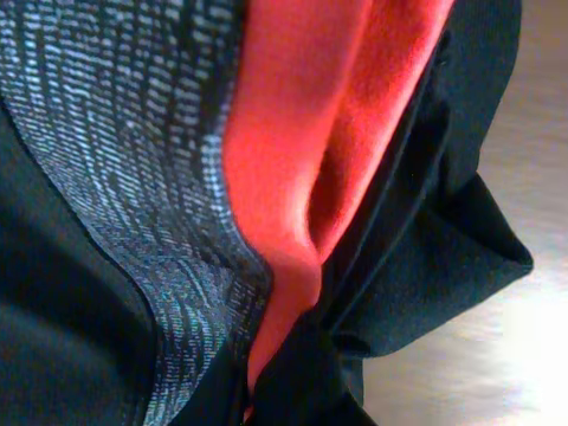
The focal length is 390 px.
Q: What is the depth value of pixel 521,84?
A: ~3.9 in
Q: Measure the straight-line distance from pixel 559,192 to pixel 534,399.
A: ~2.6 in
Q: How far away from the viewer does pixel 547,279 sit?
A: ~4.3 in
Q: Measure how far pixel 560,124 and pixel 482,393 are from each other.
A: ~3.2 in
